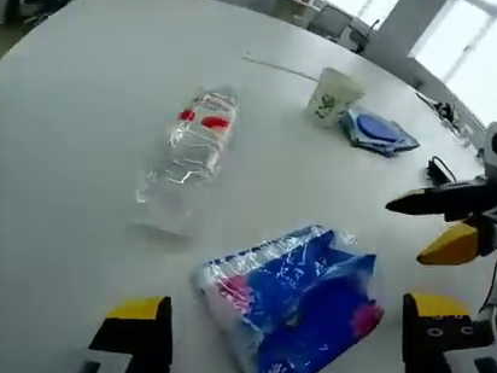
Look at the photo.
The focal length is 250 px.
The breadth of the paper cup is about 2.2 inches.
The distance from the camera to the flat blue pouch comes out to 18.5 inches.
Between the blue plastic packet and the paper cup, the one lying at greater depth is the paper cup.
